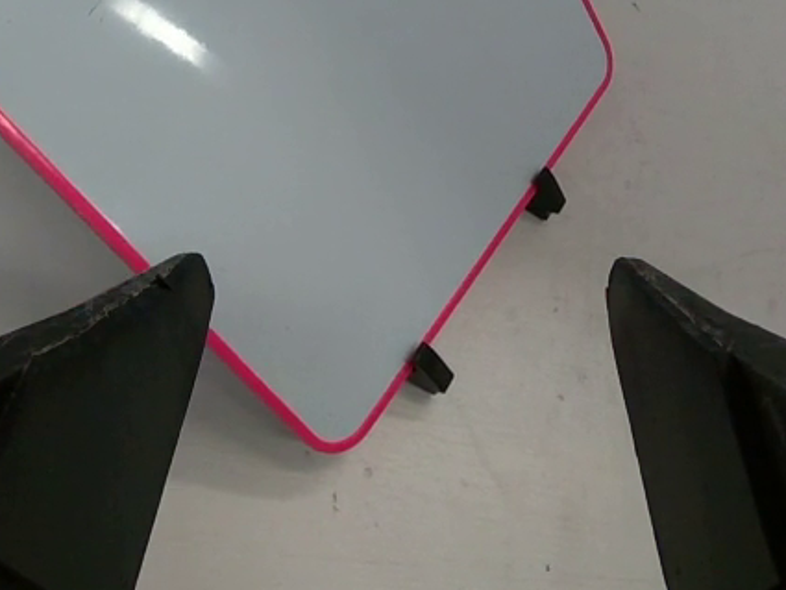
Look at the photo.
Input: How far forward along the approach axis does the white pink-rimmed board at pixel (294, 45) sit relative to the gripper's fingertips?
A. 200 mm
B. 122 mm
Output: A
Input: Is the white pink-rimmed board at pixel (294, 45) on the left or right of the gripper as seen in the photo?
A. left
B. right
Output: A
